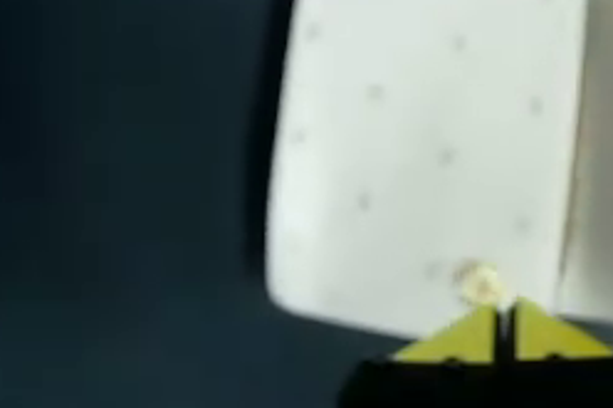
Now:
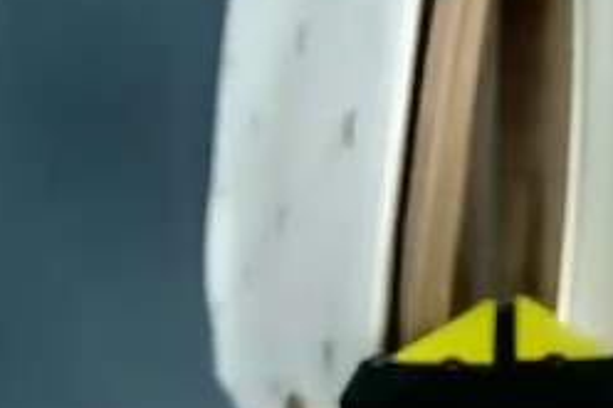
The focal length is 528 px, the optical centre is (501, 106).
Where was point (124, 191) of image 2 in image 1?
[190, 129]
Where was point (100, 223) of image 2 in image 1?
[167, 155]
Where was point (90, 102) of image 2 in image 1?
[166, 56]
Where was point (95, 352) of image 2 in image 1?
[151, 265]
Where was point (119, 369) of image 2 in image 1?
[170, 279]
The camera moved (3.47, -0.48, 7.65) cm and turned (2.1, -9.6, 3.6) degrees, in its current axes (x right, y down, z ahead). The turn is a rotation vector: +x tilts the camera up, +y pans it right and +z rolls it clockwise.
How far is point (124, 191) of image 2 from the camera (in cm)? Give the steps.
In image 1: (190, 129)
Lens distortion: too large to triangulate
Estimated depth ~ 15.7 cm
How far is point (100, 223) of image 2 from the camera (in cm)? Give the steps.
In image 1: (167, 155)
Lens distortion: too large to triangulate
Estimated depth ~ 15.0 cm
